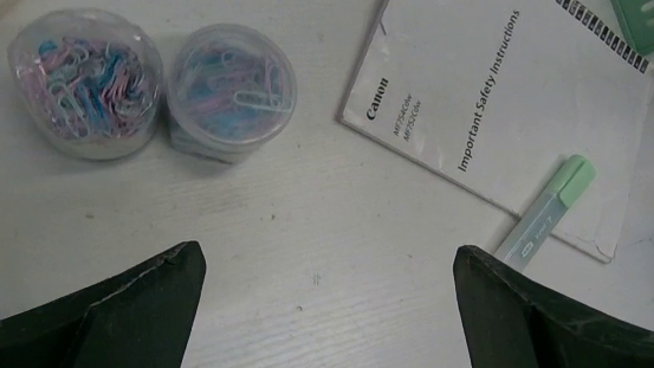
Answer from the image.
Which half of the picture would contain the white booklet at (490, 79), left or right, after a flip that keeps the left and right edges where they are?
right

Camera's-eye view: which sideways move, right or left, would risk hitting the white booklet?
right

